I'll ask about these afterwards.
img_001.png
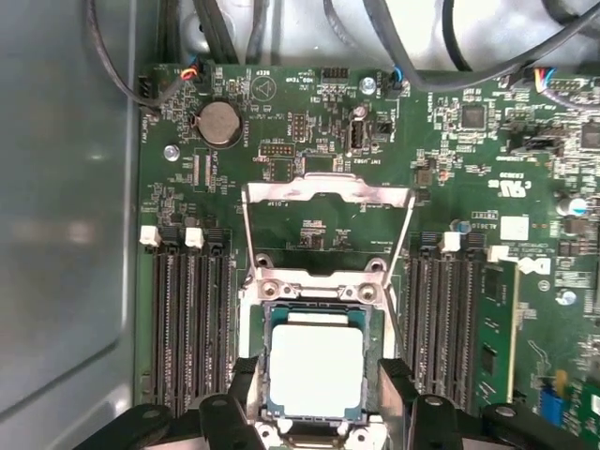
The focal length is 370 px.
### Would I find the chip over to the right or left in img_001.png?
right

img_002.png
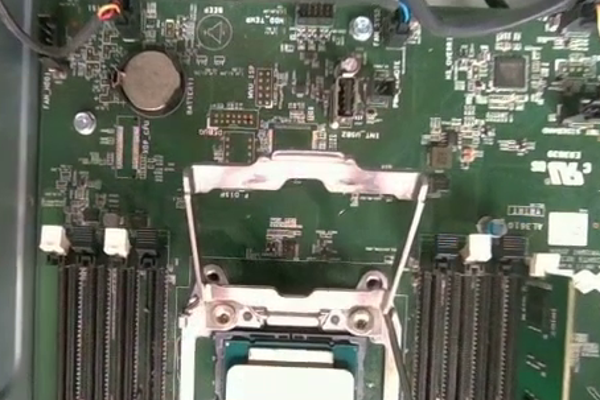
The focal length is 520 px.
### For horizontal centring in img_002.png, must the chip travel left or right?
left

